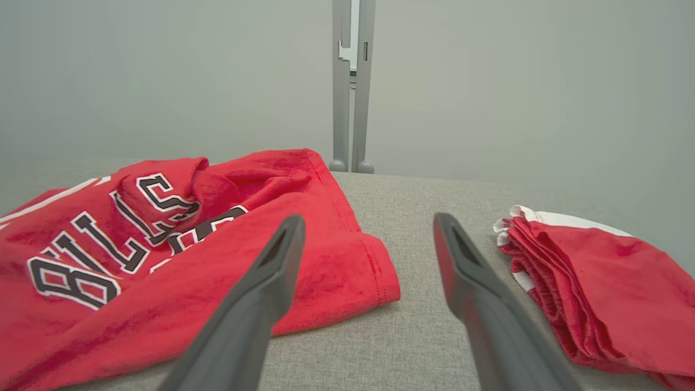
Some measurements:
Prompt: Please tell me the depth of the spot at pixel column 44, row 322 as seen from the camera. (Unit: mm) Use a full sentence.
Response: Along the camera's viewing axis, the spot at pixel column 44, row 322 is 211 mm out.

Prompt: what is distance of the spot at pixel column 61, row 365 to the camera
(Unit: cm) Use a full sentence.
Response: The spot at pixel column 61, row 365 has a depth from the camera of 18.9 cm.

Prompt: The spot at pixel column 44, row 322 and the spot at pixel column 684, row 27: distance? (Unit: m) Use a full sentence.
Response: The real-world distance between the spot at pixel column 44, row 322 and the spot at pixel column 684, row 27 is approximately 0.998 m.

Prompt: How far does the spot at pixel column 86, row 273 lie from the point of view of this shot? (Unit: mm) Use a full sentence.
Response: Looking through the camera, the spot at pixel column 86, row 273 is about 224 mm away.

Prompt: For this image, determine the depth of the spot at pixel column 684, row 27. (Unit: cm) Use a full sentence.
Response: Relative to the camera, the spot at pixel column 684, row 27 sits at a depth of 56.2 cm.

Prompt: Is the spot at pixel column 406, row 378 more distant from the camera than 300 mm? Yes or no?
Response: No.

